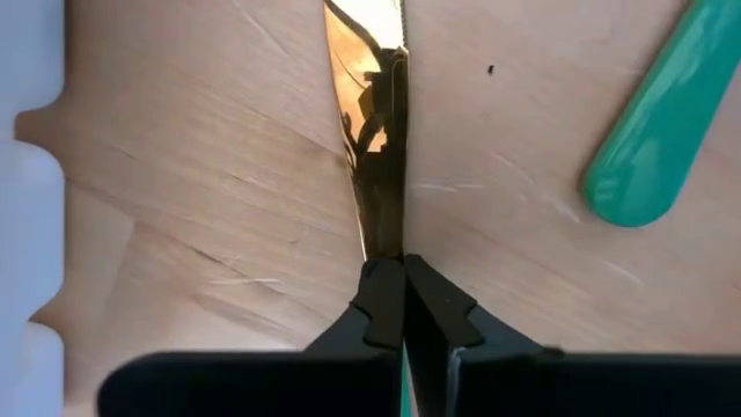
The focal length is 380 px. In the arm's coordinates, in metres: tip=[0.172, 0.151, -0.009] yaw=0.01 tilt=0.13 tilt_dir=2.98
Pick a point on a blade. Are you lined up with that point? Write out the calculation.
Blade: at (386, 246)
Going straight down, the gripper lands at: (406, 269)
Offset right in the picture ~ -0.006 m
Offset up in the picture ~ 0.008 m
Picture right, in the arm's axes = (cos(yaw), sin(yaw)) = (cos(0.01), sin(0.01)) = (1.000, 0.010)
Picture up, in the arm's axes = (-sin(yaw), cos(yaw)) = (-0.010, 1.000)
Move = offset right * picture right + offset up * picture up = -0.006 * (1.000, 0.010) + 0.008 * (-0.010, 1.000) = (-0.006, 0.008) m
Target = tip + move = (0.172, 0.151) + (-0.006, 0.008) = (0.166, 0.159) m
Length of the move = sqrt((-0.006)**2 + 0.008**2) = 0.010 m
Lined up (within 0.02 m)? 0.010 < 0.02, so yes
